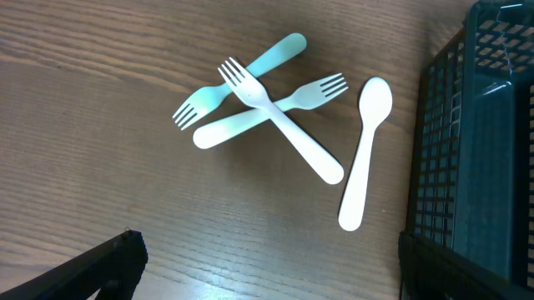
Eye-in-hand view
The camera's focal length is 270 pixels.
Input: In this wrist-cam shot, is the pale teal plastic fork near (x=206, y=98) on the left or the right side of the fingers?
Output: left
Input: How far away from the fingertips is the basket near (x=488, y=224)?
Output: 27.6cm
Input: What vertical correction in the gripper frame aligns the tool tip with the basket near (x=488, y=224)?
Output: down: 10.9cm
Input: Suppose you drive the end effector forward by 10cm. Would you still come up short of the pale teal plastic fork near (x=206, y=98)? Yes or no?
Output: yes
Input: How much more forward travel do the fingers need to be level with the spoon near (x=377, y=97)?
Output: 20.5cm
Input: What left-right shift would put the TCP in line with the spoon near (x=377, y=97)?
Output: right: 11.3cm
